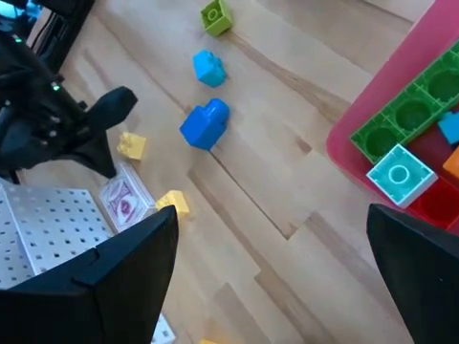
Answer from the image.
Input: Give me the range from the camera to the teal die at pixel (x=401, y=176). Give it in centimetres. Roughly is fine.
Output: 22 cm
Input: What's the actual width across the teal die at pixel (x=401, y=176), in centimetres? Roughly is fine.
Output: 4 cm
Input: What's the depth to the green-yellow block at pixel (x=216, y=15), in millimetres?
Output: 380 mm
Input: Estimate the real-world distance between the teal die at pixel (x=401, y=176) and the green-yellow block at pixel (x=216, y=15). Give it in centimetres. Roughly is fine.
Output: 29 cm
